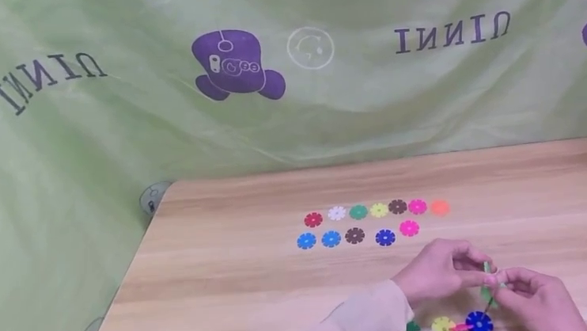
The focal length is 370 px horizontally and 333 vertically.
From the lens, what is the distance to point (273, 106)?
629 millimetres

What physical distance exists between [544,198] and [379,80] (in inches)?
14.19

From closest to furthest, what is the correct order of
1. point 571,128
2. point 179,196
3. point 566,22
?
1. point 566,22
2. point 571,128
3. point 179,196

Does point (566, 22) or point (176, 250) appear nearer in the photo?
point (566, 22)

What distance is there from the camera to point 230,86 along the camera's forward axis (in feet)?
1.975

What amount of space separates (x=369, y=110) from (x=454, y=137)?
0.635ft

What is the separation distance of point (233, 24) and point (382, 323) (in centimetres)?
46.5

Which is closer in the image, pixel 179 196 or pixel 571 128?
pixel 571 128

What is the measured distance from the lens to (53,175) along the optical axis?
60.1 centimetres

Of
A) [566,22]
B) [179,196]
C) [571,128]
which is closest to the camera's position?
[566,22]

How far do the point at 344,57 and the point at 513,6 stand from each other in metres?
0.267

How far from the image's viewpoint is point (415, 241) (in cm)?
58.6

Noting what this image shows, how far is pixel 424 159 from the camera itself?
709 millimetres

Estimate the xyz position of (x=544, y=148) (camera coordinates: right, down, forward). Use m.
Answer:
(0.493, -0.035, 0.651)

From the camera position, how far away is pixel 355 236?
62.4 cm

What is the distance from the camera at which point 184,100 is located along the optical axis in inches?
25.45

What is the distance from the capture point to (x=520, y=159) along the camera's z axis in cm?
64.7

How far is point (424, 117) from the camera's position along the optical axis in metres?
0.642

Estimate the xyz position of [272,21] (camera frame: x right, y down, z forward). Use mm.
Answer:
(-30, -227, 525)

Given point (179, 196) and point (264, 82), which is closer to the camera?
point (264, 82)

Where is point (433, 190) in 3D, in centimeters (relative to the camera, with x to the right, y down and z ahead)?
(25.5, 5.3, 64.5)

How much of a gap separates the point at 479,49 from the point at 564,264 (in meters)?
0.384

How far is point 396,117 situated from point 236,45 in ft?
0.987
